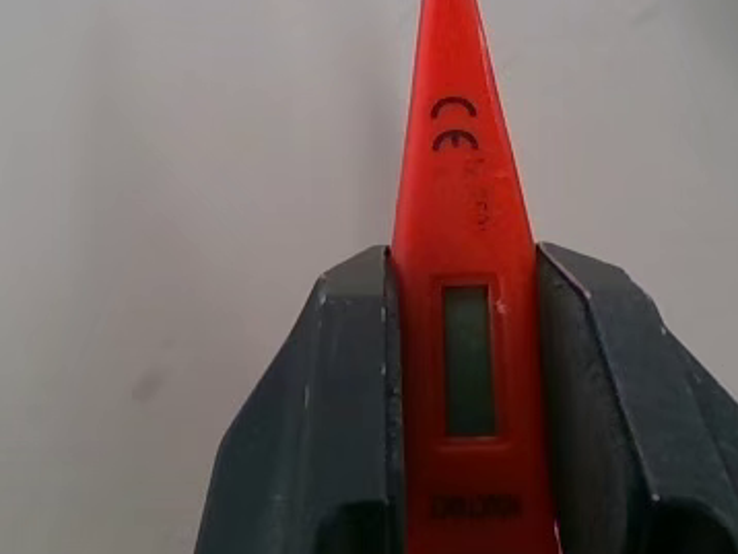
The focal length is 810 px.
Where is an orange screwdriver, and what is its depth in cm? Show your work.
Location: (458, 355)
Edge pixels: (399, 281), (535, 277)
Apparent size = sqrt((535 - 399)^2 + (281 - 277)^2) = 136 px
Actual size: about 1.5 cm
Distance from the camera = focal length * actual size / apparent size = 810 * 1.5 / 136 = 8.9 cm
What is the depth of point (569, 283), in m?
0.08
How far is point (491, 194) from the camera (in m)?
0.09
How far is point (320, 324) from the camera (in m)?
0.08
